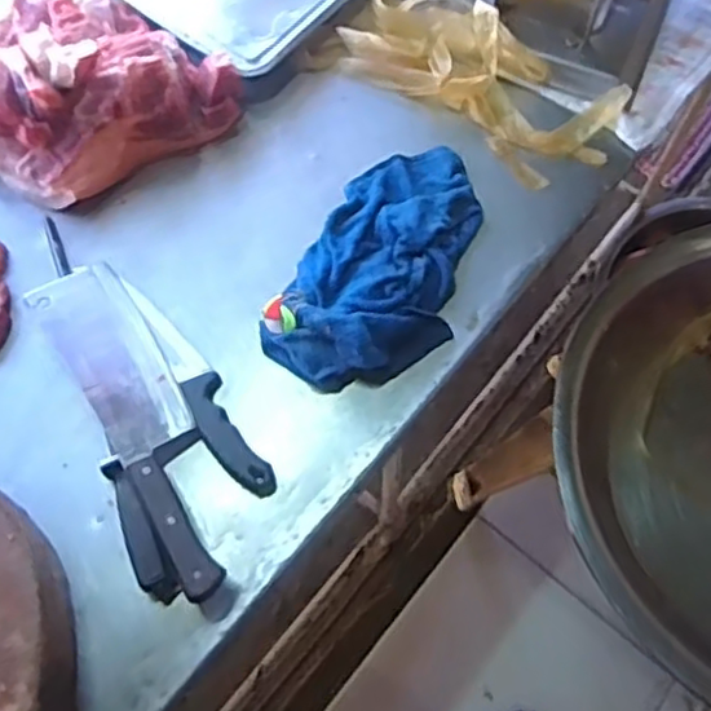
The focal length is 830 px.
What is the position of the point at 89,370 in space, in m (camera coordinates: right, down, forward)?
(-0.256, 0.013, 0.818)

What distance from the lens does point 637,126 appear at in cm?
94.9

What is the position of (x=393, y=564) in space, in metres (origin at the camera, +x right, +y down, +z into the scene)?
(0.066, 0.352, 1.456)

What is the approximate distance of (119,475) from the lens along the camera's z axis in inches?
30.93

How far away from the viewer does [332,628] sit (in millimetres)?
1389

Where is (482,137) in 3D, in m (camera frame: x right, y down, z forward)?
(0.149, -0.254, 0.951)

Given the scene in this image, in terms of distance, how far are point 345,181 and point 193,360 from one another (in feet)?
0.87

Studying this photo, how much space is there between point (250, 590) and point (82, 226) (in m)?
0.43

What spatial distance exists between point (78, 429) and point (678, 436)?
720 millimetres

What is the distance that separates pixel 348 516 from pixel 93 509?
2.531ft

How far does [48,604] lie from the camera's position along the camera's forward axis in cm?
70.4

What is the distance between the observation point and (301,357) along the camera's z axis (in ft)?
2.74

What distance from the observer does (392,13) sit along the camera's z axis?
98.1 cm

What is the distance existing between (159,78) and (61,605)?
1.743ft

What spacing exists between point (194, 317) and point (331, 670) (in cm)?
74.0

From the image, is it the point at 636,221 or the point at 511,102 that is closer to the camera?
the point at 511,102

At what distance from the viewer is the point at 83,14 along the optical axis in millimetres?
932

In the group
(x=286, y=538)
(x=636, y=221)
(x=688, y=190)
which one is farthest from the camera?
(x=688, y=190)

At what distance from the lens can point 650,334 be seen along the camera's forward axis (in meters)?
1.21

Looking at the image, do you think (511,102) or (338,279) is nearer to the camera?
(338,279)

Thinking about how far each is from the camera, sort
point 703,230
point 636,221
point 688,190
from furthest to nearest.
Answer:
point 688,190
point 636,221
point 703,230

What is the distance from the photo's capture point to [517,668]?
53.94 inches
